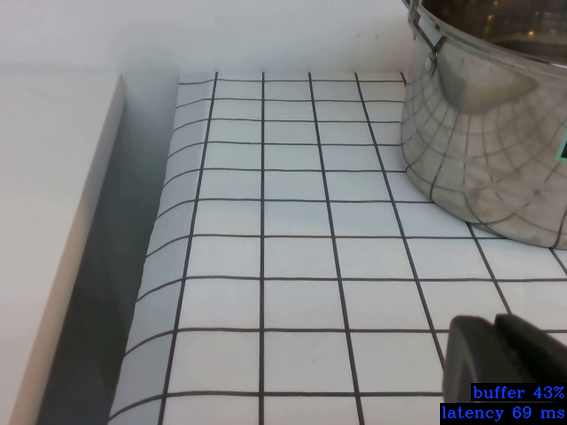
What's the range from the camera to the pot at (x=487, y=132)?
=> about 33.0 cm
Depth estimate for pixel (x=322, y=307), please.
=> about 31.6 cm
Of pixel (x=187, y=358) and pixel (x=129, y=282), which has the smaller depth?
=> pixel (x=187, y=358)
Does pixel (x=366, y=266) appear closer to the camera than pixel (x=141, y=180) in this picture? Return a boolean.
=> true
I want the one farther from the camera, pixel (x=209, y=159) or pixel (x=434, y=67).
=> pixel (x=209, y=159)
